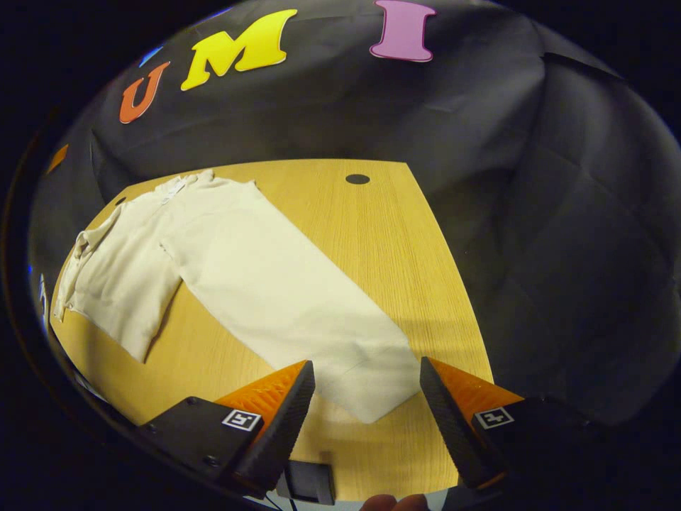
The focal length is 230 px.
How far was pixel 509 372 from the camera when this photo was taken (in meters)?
0.474

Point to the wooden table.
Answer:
(396,234)

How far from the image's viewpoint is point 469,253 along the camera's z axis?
0.734 m

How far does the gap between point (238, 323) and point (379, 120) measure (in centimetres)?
61.3

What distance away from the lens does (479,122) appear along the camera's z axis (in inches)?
17.43

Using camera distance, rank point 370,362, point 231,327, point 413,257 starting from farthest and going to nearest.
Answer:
point 413,257 → point 231,327 → point 370,362

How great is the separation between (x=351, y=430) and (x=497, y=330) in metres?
0.659

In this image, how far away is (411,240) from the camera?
1.112 feet

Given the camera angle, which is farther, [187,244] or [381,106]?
[381,106]

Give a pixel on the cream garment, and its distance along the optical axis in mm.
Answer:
[247, 270], 287 mm

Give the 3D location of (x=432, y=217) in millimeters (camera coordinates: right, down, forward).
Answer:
(168, -81, 388)

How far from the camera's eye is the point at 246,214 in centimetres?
37.9

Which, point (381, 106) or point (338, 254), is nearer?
point (338, 254)

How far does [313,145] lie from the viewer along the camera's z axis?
578 millimetres

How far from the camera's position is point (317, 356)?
0.665 ft

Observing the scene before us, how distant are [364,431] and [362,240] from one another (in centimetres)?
28.1

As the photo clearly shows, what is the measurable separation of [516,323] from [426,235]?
0.479 m

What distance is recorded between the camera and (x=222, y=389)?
17.2cm

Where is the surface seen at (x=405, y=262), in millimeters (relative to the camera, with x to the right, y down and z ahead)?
(89, 12, 303)
